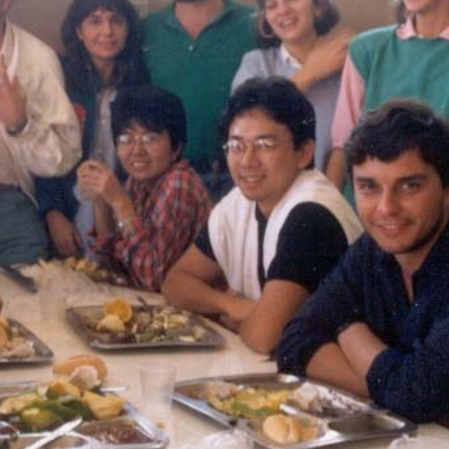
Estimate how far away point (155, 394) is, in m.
1.974
